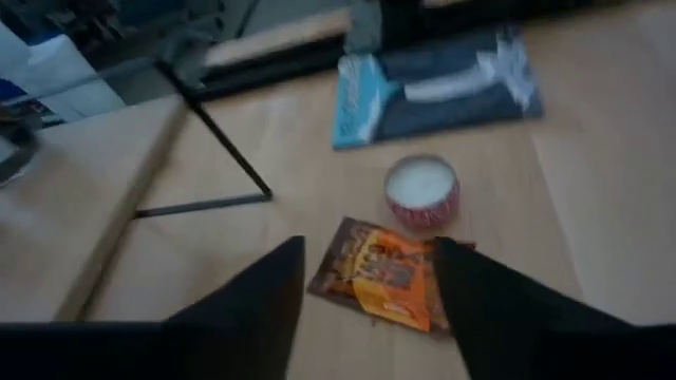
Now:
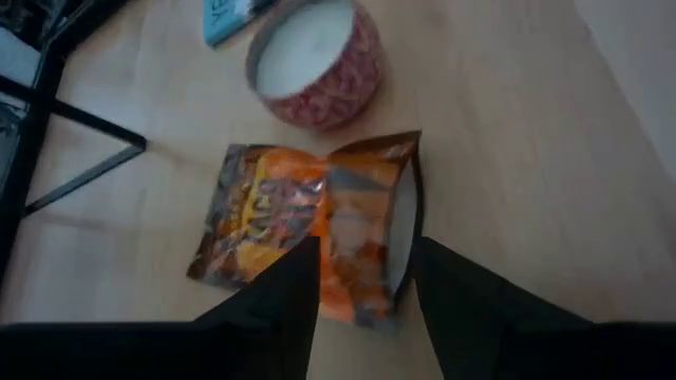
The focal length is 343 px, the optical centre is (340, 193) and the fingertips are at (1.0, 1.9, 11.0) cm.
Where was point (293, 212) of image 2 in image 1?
[395, 267]
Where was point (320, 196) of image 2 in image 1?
[419, 264]
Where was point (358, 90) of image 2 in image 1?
[445, 214]
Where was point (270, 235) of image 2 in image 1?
[379, 277]
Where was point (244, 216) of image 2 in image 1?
[357, 262]
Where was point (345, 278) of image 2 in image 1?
[428, 307]
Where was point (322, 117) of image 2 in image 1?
[422, 222]
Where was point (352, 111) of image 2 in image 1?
[437, 222]
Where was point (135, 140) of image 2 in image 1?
[265, 191]
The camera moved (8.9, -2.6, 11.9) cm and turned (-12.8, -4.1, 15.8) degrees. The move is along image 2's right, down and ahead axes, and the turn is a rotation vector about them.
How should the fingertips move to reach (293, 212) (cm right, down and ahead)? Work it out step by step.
In image 1: (395, 267)
Lens distortion: small
Corrected for the turn = (395, 267) rotated by (12.8, 4.1, -15.8) degrees = (427, 170)
Disparity in x = 427 - 293 = 134 px
Pixels from centre = 427 - 340 = 87 px
Depth = (focal length · move right - pixels from centre · move ahead) / disparity = (343 · 8.9 - 87 · 11.9) / 134 = (3052.7 - 1035.3) / 134 = 2017.4 / 134 = 15.1 cm
Right of the camera = (x - centre x) · depth / focal length = (293 - 340) · 15.1 / 343 = -2.1 cm
Down from the camera = (y - centre y) · depth / focal length = (212 - 193) · 15.1 / 343 = 0.8 cm
Offset = (right, down, depth) - fingertips = (-2.1, 0.8, 15.1) - (1.0, 1.9, 11.0) = (-3.1, -1.1, 4.1) cm
Between the fingers? no
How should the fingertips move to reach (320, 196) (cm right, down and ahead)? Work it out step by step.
In image 1: (419, 264)
Lens distortion: small
Corrected for the turn = (419, 264) rotated by (12.8, 4.1, -15.8) degrees = (450, 160)
Disparity in x = 450 - 320 = 130 px
Pixels from centre = 450 - 340 = 110 px
Depth = (focal length · move right - pixels from centre · move ahead) / disparity = (343 · 8.9 - 110 · 11.9) / 130 = (3052.7 - 1309) / 130 = 1743.7 / 130 = 13.4 cm
Right of the camera = (x - centre x) · depth / focal length = (320 - 340) · 13.4 / 343 = -0.8 cm
Down from the camera = (y - centre y) · depth / focal length = (196 - 193) · 13.4 / 343 = 0.1 cm
Offset = (right, down, depth) - fingertips = (-0.8, 0.1, 13.4) - (1.0, 1.9, 11.0) = (-1.8, -1.8, 2.4) cm
Between the fingers? no
